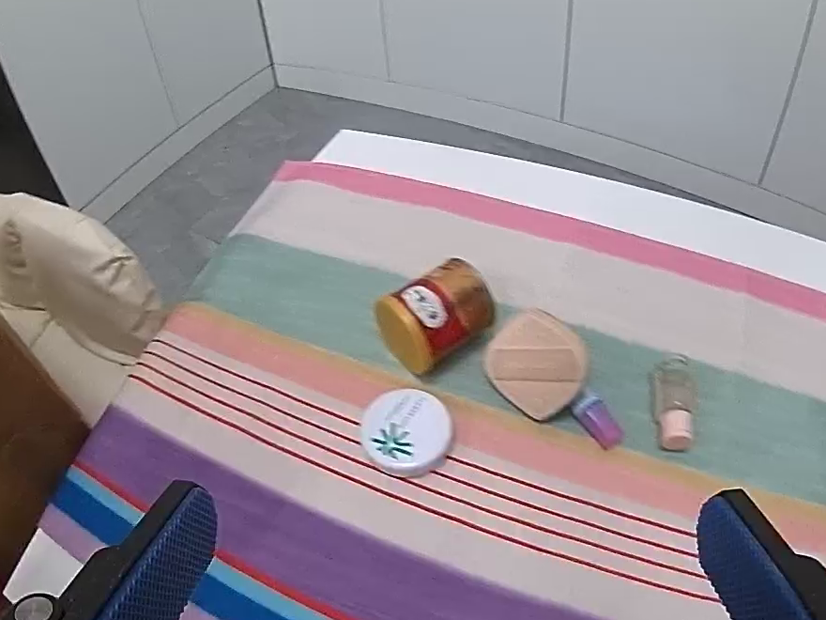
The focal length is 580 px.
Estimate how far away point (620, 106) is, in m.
1.151
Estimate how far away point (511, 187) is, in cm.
51.8
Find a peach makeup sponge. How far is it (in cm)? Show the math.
Pixel: (536, 366)
Opposite edges: (496, 329), (577, 396)
Size in the image = √((577 - 496)² + (396 - 329)²) = 105 px
True size ≈ 6.6 cm
Depth = focal length × true size / size in the image = 580 × 6.6 / 105 = 36.5 cm
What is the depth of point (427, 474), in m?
0.347
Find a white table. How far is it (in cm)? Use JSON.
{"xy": [358, 150], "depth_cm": 56.6}
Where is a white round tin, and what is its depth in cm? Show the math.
Pixel: (406, 432)
Opposite edges: (364, 411), (447, 453)
Size in the image = √((447 - 364)² + (453 - 411)²) = 93 px
True size ≈ 5.9 cm
Depth = focal length × true size / size in the image = 580 × 5.9 / 93 = 36.8 cm
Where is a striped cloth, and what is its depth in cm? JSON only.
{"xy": [451, 606], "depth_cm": 29.5}
